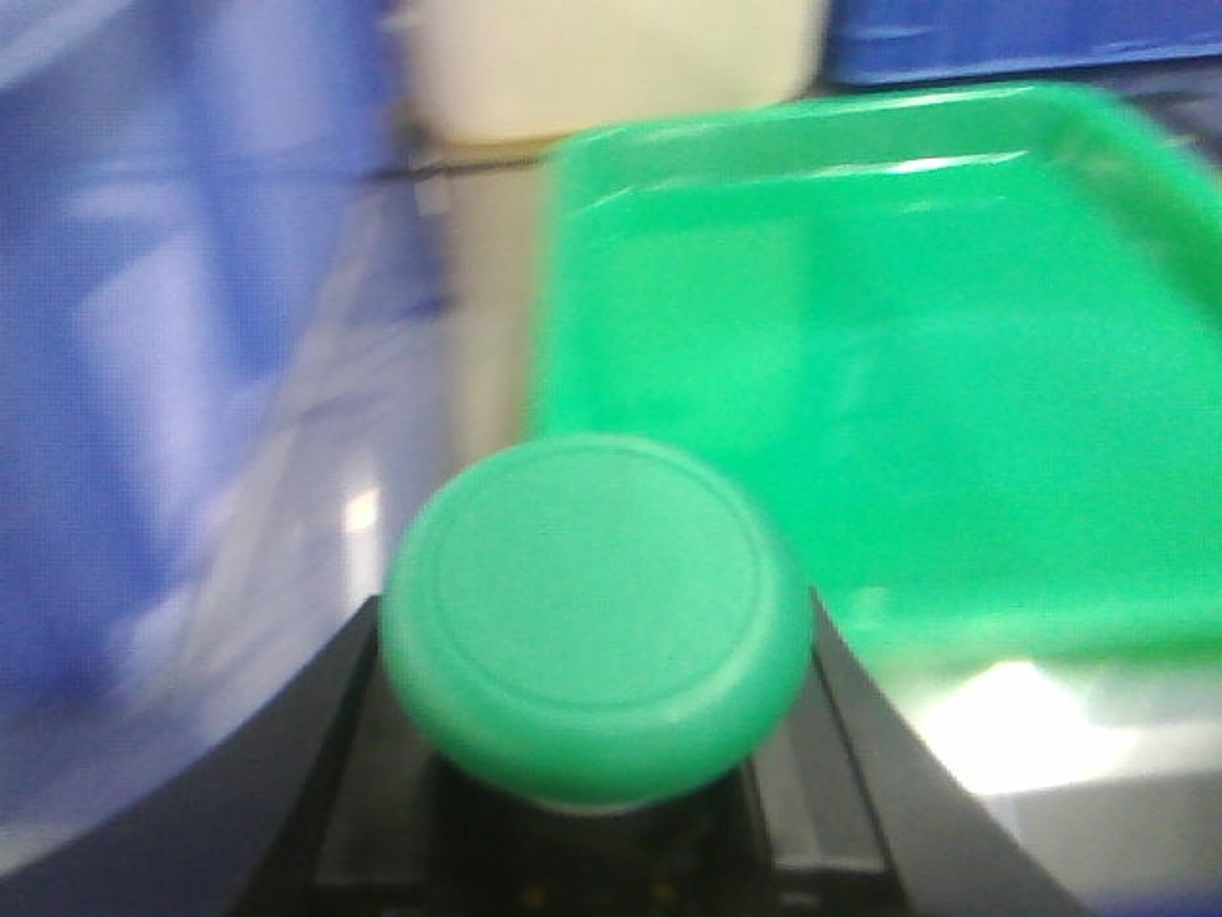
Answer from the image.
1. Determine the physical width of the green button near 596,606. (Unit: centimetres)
Around 3 cm.
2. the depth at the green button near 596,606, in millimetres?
Around 75 mm.
